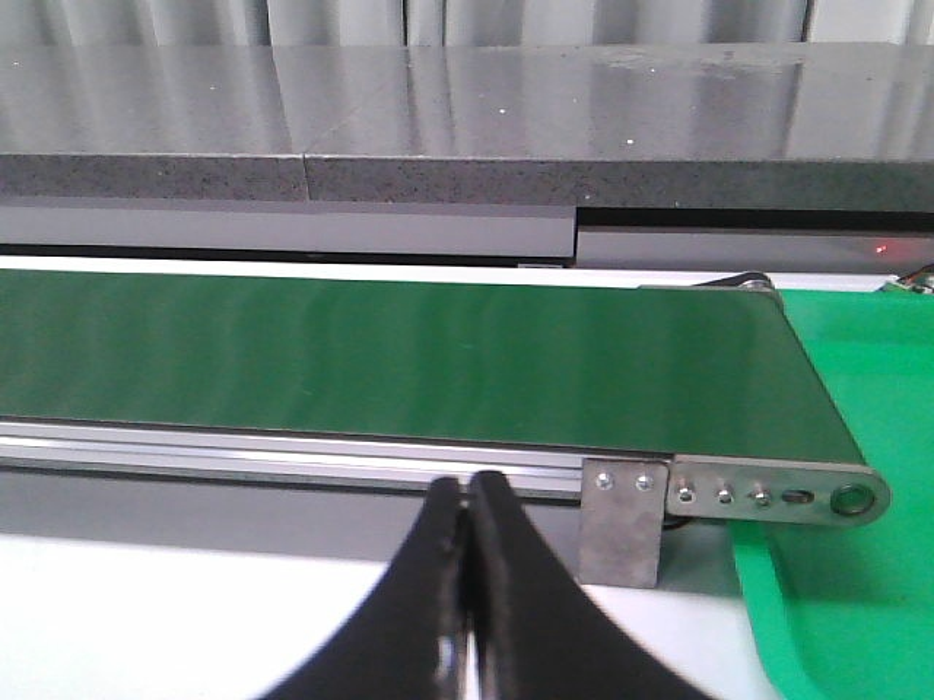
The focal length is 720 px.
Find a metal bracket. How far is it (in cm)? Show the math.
Position in the image: (626, 516)
Edges: (581, 520), (661, 526)
Size in pixels = sqrt((661 - 581)**2 + (526 - 520)**2) = 80 px
Physical size ~ 3.2 cm
Depth = focal length * physical size / size in pixels = 720 * 3.2 / 80 = 28.8 cm
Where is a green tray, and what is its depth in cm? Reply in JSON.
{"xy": [861, 585], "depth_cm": 30.8}
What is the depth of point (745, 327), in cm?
37.2
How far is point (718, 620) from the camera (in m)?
0.299
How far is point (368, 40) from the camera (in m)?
1.123
